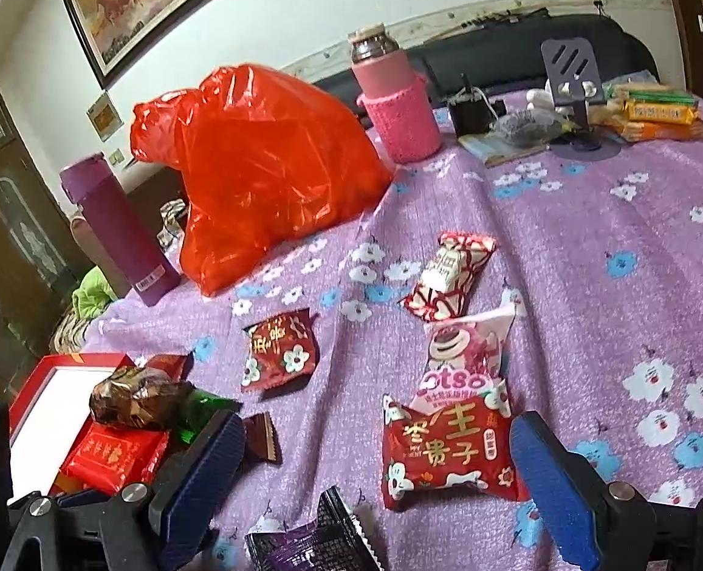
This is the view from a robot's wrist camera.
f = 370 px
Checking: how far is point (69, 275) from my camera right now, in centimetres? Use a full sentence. In this image, the depth of point (69, 275) is roughly 266.6 cm.
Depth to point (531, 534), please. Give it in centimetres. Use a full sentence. The distance between the lens and point (531, 534) is 10.8 cm.
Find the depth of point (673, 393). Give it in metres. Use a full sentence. The distance between the lens and point (673, 393) is 0.117 m.
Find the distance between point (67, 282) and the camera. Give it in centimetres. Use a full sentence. Point (67, 282) has a depth from the camera of 263.6 cm.
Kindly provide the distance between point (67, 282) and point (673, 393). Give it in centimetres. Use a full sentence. The 3D distance between point (67, 282) and point (673, 393) comes to 368.4 cm.
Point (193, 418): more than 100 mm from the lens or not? Yes
